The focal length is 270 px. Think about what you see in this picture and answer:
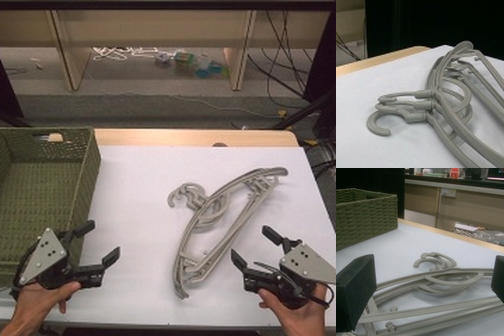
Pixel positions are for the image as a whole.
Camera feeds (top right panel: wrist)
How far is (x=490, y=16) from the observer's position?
1.090 metres

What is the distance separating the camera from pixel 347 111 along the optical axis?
15.62 inches

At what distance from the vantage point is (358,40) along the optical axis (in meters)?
2.063

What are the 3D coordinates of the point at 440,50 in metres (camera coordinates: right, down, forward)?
(0.053, -0.089, 0.713)

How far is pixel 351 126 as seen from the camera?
36.2 centimetres

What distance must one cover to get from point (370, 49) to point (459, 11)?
0.690 meters

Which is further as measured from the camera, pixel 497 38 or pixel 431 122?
pixel 497 38

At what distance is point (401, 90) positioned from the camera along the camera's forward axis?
47.6cm

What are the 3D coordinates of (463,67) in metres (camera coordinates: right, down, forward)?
(0.089, -0.034, 0.557)

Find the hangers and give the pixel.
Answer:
[466,111]

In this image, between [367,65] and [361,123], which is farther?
[367,65]

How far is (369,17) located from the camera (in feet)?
5.179

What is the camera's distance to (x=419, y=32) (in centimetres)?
147.6

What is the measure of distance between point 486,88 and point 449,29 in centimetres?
84.0

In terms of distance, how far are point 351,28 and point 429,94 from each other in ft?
5.649

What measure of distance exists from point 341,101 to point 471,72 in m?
0.262

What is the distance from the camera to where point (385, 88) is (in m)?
0.481

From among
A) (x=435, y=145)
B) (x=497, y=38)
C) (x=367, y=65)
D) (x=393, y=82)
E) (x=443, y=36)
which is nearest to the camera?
(x=435, y=145)
